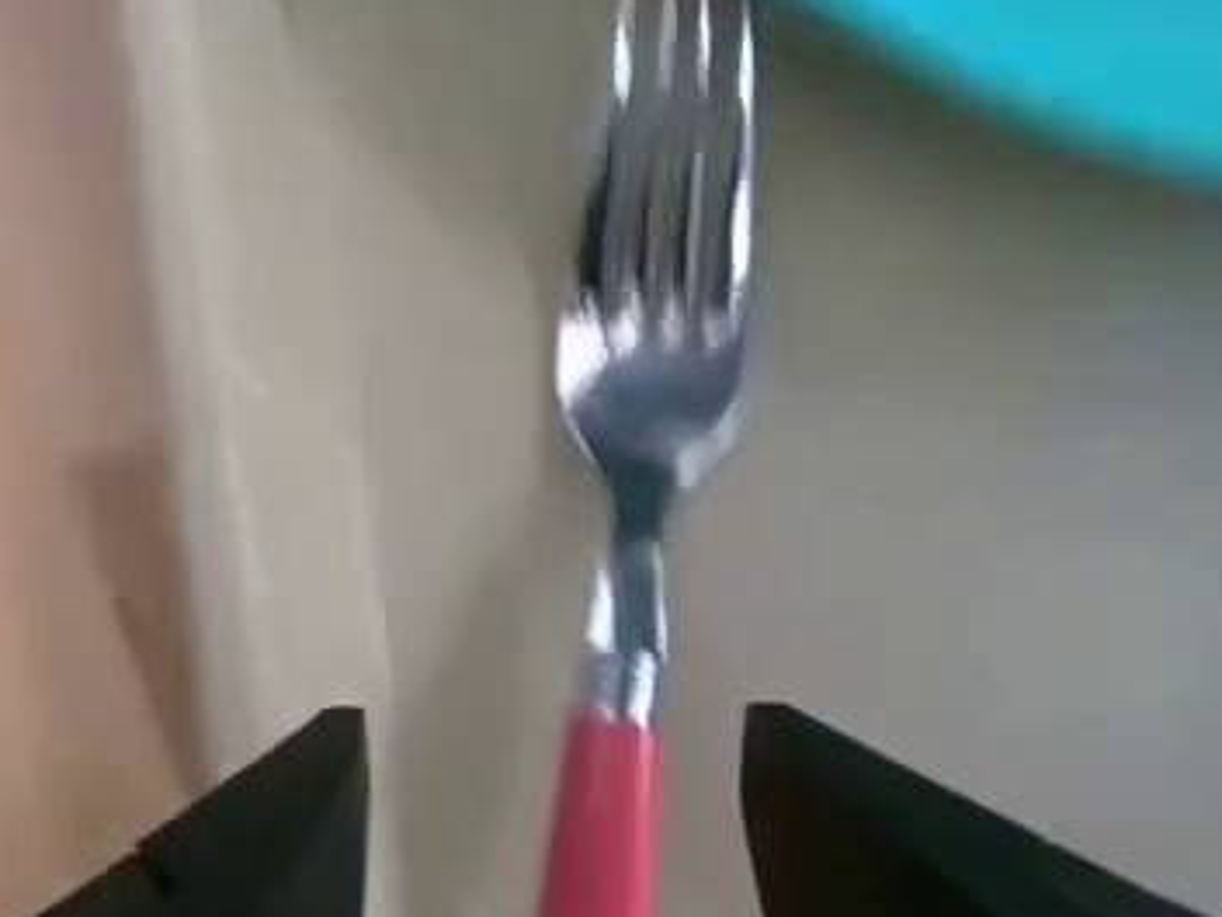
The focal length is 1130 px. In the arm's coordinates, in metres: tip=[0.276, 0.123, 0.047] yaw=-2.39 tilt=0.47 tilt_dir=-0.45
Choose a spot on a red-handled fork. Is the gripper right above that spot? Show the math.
Red-handled fork: at (623, 731)
Where the gripper would land: (604, 718)
Gap right in the image ~ 0.002 m
Gap up in the image ~ -0.002 m
Image right, in the arm's axes = (cos(yaw), sin(yaw)) = (cos(-2.39), sin(-2.39)) = (-0.731, -0.683)
Image up, in the arm's axes = (-sin(yaw), cos(yaw)) = (0.683, -0.731)
Move = gap right * image right + gap up * image up = 0.002 * (-0.731, -0.683) + (-0.002) * (0.683, -0.731) = (-0.003, 0.000) m
Goal = tip + move = (0.276, 0.123) + (-0.003, 0.000) = (0.273, 0.123) m
Length of the move = sqrt((-0.003)**2 + 0.000**2) = 0.003 m
Lined up (within 0.02 m)? 0.003 < 0.02, so yes
